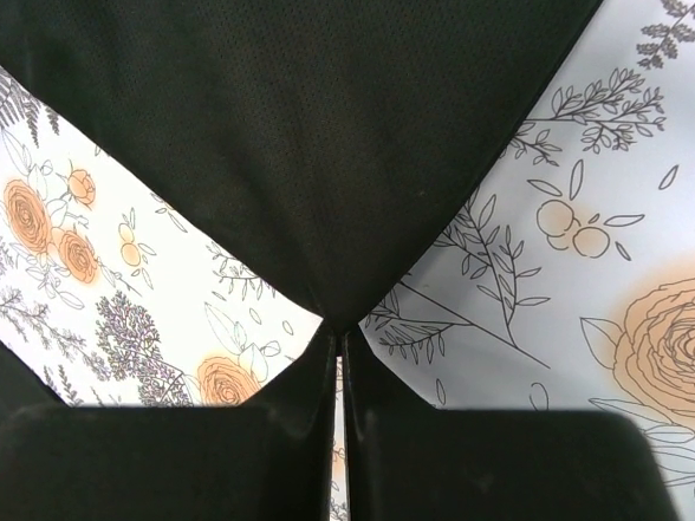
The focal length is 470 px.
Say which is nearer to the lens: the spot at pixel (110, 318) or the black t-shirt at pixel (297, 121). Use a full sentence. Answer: Between the spot at pixel (110, 318) and the black t-shirt at pixel (297, 121), the one that comes first in depth is the black t-shirt at pixel (297, 121).
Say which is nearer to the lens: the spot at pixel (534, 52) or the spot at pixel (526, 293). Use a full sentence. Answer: Between the spot at pixel (534, 52) and the spot at pixel (526, 293), the one that comes first in depth is the spot at pixel (534, 52).
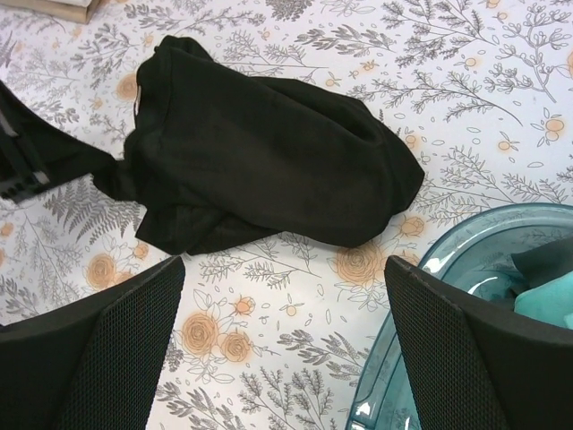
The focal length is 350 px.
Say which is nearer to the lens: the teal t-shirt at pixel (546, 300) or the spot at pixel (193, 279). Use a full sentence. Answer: Between the teal t-shirt at pixel (546, 300) and the spot at pixel (193, 279), the one that comes first in depth is the teal t-shirt at pixel (546, 300).
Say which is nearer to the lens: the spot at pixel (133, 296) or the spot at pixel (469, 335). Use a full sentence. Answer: Between the spot at pixel (133, 296) and the spot at pixel (469, 335), the one that comes first in depth is the spot at pixel (469, 335).
